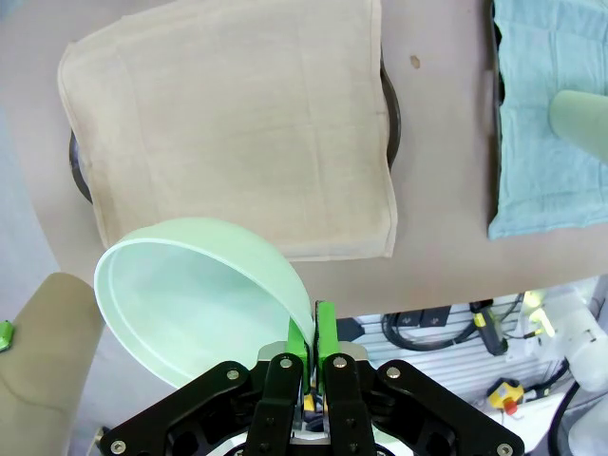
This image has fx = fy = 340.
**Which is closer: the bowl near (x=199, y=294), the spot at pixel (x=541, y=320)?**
The bowl near (x=199, y=294) is closer.

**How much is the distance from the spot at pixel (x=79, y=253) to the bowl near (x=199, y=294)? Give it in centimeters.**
Estimated: 46.0cm.

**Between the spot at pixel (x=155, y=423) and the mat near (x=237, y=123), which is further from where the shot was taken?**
It's the mat near (x=237, y=123).

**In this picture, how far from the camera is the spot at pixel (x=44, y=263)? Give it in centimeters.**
It's 147.0cm away.

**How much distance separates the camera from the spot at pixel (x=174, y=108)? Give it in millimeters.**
I'd estimate 380mm.

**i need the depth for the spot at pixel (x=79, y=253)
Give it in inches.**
The depth is 19.5in.

